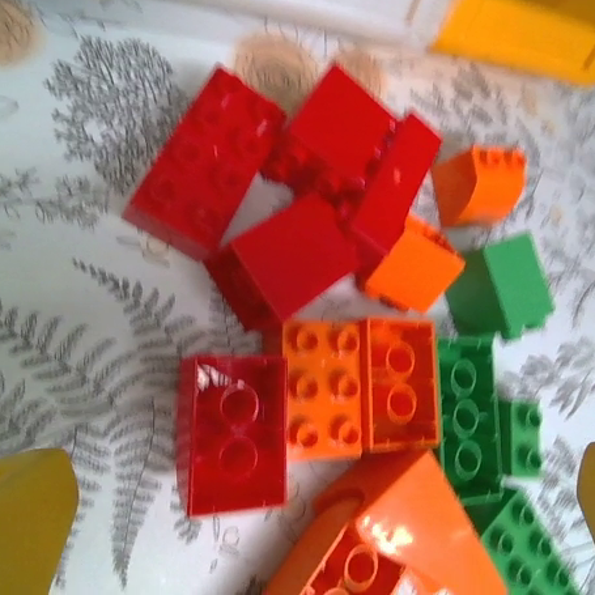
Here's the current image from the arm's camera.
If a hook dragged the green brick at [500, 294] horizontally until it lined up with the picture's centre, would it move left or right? left
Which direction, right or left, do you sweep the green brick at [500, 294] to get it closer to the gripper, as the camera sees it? left
